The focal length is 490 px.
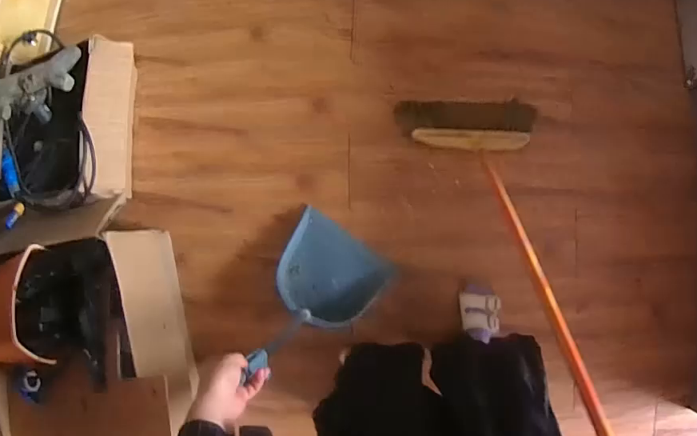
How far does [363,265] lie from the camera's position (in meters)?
1.238

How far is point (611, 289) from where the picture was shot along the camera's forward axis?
117.4cm

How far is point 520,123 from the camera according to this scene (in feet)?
3.978

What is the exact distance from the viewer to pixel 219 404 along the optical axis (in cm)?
48.2

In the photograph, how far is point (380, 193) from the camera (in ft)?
4.083

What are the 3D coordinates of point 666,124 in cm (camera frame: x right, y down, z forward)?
(86.6, -27.6, 113.8)

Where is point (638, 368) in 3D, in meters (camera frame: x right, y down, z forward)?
(0.810, 0.433, 1.174)

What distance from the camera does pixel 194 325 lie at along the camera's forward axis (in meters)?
1.279

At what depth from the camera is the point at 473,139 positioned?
3.890ft

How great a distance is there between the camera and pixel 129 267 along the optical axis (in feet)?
2.976

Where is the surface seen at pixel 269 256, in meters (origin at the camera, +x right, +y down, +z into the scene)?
(-0.205, 0.096, 1.254)

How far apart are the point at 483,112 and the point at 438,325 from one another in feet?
1.831

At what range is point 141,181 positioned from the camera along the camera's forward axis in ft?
4.131
